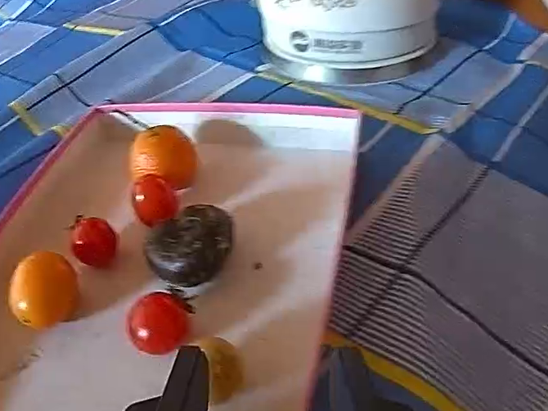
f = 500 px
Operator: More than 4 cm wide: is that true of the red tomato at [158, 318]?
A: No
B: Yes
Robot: A
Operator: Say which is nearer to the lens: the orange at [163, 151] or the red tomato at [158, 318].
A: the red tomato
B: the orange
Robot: A
